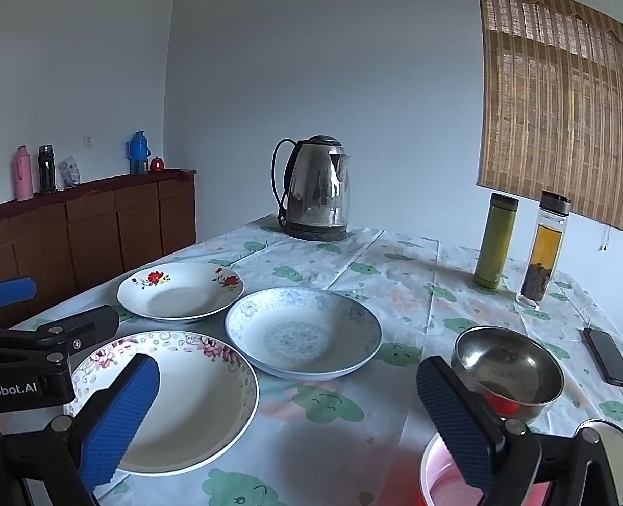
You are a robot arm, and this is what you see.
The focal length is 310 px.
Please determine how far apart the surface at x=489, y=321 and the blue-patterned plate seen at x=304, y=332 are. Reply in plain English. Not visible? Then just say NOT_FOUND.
Around 11.7 inches, point to point.
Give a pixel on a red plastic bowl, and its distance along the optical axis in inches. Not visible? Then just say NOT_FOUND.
x=452, y=492, 6.6 inches
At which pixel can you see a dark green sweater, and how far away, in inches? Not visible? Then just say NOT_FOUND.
NOT_FOUND
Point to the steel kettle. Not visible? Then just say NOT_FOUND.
x=317, y=189
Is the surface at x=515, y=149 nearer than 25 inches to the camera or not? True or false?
False.
